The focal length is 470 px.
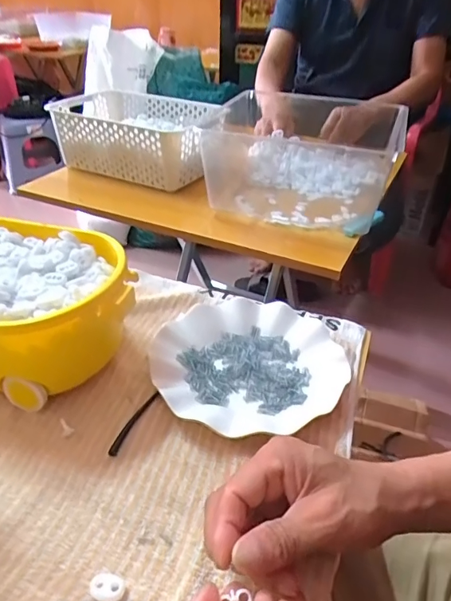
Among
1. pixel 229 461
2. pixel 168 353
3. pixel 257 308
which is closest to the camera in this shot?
pixel 229 461

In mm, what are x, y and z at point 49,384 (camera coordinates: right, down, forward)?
(-155, 74, 412)

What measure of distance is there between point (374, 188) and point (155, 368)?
0.610 metres

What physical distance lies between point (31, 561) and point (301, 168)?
0.760 m

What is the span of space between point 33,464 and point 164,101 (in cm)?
78.9

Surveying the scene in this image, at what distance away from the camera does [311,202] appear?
2.654ft

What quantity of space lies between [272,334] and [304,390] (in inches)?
3.49

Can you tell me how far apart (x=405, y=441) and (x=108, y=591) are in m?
0.865

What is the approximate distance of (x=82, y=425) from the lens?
40.9 cm

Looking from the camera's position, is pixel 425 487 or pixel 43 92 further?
pixel 43 92

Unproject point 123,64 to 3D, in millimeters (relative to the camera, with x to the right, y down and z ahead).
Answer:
(-305, -704, 1398)

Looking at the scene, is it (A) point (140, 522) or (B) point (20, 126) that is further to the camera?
(B) point (20, 126)

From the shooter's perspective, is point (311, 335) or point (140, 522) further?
point (311, 335)

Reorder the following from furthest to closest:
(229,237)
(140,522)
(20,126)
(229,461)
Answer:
(20,126), (229,237), (229,461), (140,522)

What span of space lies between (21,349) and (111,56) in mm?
1269

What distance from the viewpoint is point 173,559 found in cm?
32.3

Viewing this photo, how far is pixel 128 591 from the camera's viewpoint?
304 millimetres

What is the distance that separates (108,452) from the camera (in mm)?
388

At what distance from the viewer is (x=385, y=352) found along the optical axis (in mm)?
1225

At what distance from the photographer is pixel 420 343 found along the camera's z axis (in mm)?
1284

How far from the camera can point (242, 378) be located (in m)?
0.456

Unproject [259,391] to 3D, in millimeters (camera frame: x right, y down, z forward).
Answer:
(32, 86, 440)

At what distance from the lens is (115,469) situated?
1.234 feet
